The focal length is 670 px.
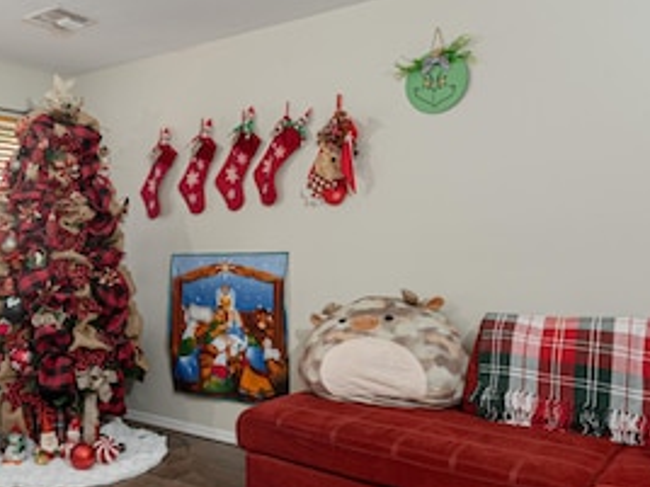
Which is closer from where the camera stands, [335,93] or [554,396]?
[554,396]

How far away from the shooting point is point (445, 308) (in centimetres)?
342

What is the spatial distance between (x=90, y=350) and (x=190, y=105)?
1.68 m

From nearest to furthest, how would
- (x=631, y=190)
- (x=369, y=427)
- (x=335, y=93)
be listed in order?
(x=369, y=427) < (x=631, y=190) < (x=335, y=93)

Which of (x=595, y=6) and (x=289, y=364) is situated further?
(x=289, y=364)

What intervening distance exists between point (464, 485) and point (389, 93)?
78.3 inches

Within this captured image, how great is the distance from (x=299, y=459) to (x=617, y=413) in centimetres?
117

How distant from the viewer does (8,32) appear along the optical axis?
3.66m

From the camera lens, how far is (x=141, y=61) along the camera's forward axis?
442 centimetres

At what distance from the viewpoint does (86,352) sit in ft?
11.4

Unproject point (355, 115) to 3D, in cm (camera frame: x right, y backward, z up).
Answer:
(12, -366, 67)

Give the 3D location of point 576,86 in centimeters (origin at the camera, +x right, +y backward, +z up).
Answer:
(102, -319, 67)

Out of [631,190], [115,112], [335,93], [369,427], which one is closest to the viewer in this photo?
[369,427]

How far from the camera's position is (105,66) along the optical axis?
179 inches

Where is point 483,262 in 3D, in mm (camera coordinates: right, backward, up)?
(693, -3359, -96)

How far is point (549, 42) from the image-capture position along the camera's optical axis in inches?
128

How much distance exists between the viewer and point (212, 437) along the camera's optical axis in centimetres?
400

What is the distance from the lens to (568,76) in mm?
3201

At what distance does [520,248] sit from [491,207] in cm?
23

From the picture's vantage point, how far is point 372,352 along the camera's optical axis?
3.04 metres

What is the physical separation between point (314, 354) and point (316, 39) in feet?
5.71

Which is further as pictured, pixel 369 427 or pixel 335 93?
pixel 335 93

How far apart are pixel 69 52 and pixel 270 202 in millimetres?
1696
